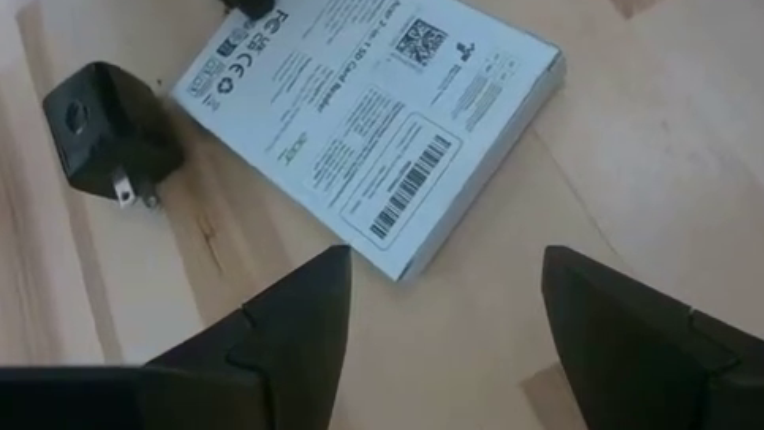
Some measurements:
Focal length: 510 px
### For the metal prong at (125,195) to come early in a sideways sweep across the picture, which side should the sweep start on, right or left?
left

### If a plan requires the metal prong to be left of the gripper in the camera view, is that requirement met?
yes

